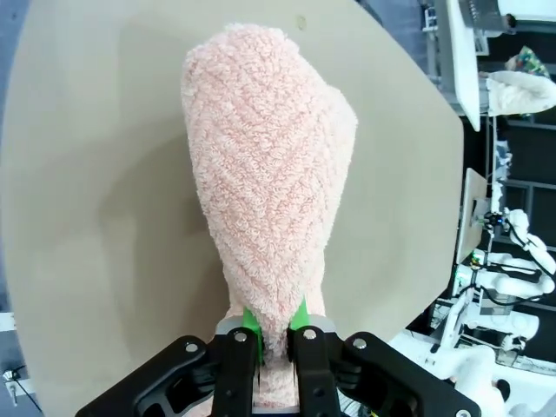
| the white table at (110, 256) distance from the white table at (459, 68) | 122.7 cm |
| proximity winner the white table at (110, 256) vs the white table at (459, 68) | the white table at (110, 256) |
